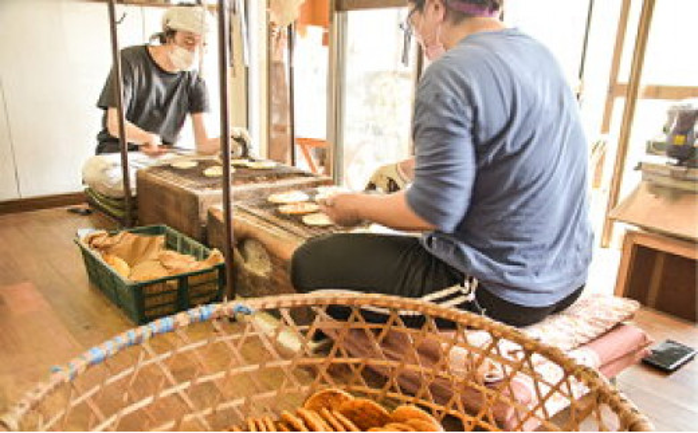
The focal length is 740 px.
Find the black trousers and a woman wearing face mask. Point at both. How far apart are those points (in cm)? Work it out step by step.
Black trousers: at (400, 276), depth: about 162.6 cm
Woman wearing face mask: at (161, 87), depth: about 305.4 cm
Gap across the image: about 110.8 cm
Depth gap = 305.4 - 162.6 = 142.8 cm
Total distance = sqrt(gap across the image^2 + depth gap^2) = sqrt(110.8^2 + 142.8^2) = 180.7 cm
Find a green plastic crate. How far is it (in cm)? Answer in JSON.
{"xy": [160, 288], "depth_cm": 205.9}
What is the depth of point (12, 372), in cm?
184.5
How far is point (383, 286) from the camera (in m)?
1.634
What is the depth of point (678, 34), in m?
2.714
